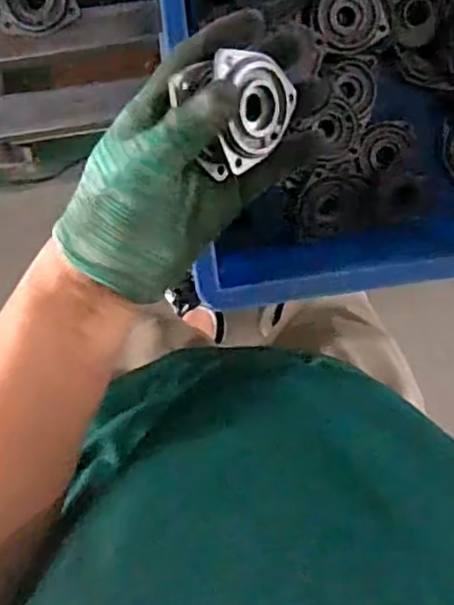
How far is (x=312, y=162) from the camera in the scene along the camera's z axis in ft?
1.702

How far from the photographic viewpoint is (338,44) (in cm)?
47.8

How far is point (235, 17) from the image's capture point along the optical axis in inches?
12.69

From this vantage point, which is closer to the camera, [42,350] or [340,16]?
[42,350]

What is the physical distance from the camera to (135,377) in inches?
21.93

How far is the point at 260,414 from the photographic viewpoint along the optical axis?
368mm

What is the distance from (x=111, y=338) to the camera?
0.362 metres

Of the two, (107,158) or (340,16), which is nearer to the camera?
(107,158)

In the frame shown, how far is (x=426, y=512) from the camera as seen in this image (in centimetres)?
30.8

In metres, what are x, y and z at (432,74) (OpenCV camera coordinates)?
(0.182, -0.204, 0.520)

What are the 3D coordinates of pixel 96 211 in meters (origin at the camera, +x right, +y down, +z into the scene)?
(-0.067, -0.050, 0.315)

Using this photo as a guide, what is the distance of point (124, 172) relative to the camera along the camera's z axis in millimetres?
304

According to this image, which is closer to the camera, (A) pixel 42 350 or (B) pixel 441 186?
(A) pixel 42 350

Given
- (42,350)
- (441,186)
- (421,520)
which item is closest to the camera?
(421,520)

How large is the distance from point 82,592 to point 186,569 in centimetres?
4.5

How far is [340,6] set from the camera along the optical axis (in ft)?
1.545

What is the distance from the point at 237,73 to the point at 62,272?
0.143 metres

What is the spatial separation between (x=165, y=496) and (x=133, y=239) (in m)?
0.127

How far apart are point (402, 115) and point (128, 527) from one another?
400 millimetres

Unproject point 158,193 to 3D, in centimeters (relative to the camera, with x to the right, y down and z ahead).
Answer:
(-3.5, -5.9, 31.3)

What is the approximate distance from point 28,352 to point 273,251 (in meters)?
0.244

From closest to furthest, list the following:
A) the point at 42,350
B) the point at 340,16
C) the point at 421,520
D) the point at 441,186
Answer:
1. the point at 421,520
2. the point at 42,350
3. the point at 340,16
4. the point at 441,186

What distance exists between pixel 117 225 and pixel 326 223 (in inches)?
10.57
